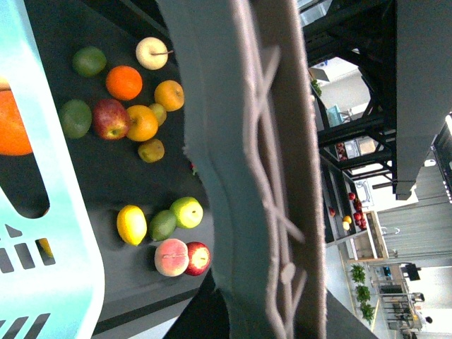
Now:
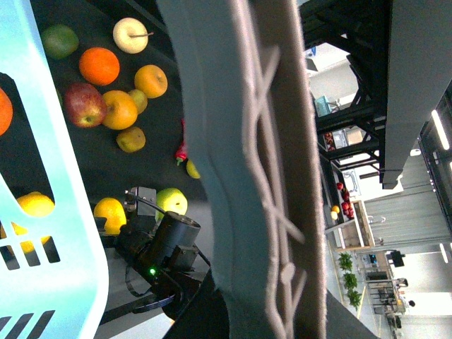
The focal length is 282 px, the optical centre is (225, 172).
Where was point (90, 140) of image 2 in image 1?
[115, 152]
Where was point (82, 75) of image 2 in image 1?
[109, 91]
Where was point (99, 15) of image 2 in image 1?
[123, 36]
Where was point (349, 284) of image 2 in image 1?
on the gripper
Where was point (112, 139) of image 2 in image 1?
[134, 150]
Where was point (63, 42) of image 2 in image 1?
[93, 62]
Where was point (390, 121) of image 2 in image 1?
[400, 132]
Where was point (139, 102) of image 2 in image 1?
[159, 115]
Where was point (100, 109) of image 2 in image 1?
[125, 122]
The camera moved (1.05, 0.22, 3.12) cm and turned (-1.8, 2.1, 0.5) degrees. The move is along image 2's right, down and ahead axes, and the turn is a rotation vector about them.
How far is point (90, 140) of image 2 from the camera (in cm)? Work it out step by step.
In image 1: (115, 152)
Lens distortion: small
Corrected for the turn = (115, 152) rotated by (1.8, -2.1, -0.5) degrees = (102, 144)
Parallax in x = 102 - 90 = 12 px
Pixels from centre = 102 - 225 = -123 px
Depth = (focal length · move right - pixels from centre · move ahead) / parallax = (282 · 1.05 - (-123) · 3.12) / 12 = (296.1 - (-383.76)) / 12 = 679.86 / 12 = 56.7 cm
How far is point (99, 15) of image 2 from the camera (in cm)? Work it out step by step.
In image 1: (123, 36)
Lens distortion: small
Corrected for the turn = (123, 36) rotated by (1.8, -2.1, -0.5) degrees = (108, 24)
Parallax in x = 108 - 99 = 9 px, too small to triangulate
Depth by eye ≈ 66.0 cm
